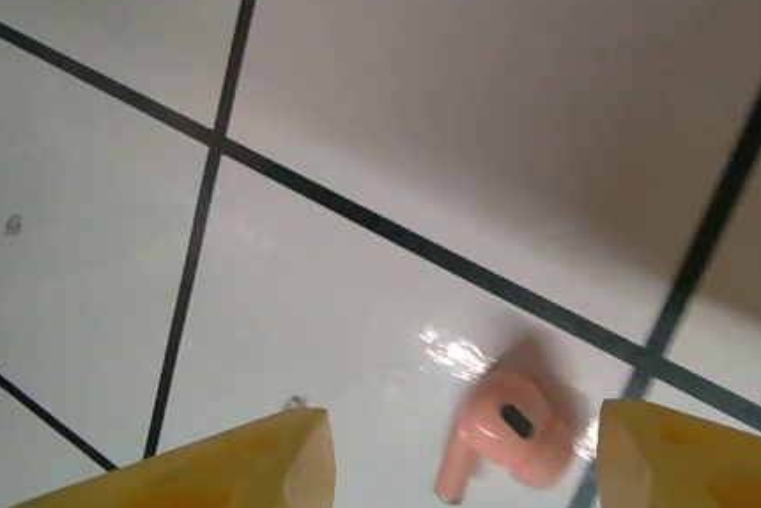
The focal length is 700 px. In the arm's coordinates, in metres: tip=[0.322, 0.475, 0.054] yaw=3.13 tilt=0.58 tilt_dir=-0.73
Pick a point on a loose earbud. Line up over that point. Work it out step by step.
Loose earbud: at (505, 438)
Spot straight below the gripper: (552, 353)
Offset right in the picture ≈ -0.004 m
Offset up in the picture ≈ -0.011 m
Picture right, in the arm's axes = (cos(yaw), sin(yaw)) = (cos(3.13), sin(3.13)) = (-1.000, 0.012)
Picture up, in the arm's axes = (-sin(yaw), cos(yaw)) = (-0.012, -1.000)
Move = offset right × picture right + offset up × picture up = -0.004 × (-1.000, 0.012) + (-0.011) × (-0.012, -1.000) = (0.004, 0.011) m
Target = tip + move = (0.322, 0.475) + (0.004, 0.011) = (0.326, 0.486) m
Length of the move = √(0.004² + 0.011²) = 0.012 m
Lined up before moving (within 0.02 m)? 0.012 < 0.02, so yes
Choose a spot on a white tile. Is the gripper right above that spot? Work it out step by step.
White tile: at (324, 317)
Spot straight below the gripper: (552, 353)
Offset right in the picture ≈ -0.049 m
Offset up in the picture ≈ 0.001 m
Picture right, in the arm's axes = (cos(yaw), sin(yaw)) = (cos(3.13), sin(3.13)) = (-1.000, 0.012)
Picture up, in the arm's axes = (-sin(yaw), cos(yaw)) = (-0.012, -1.000)
Move = offset right × picture right + offset up × picture up = -0.049 × (-1.000, 0.012) + 0.001 × (-0.012, -1.000) = (0.049, -0.002) m
Target = tip + move = (0.322, 0.475) + (0.049, -0.002) = (0.371, 0.473) m
Length of the move = √(0.049² + (-0.002)²) = 0.049 m
Lined up (within 0.02 m)? 0.049 ≥ 0.02, so no
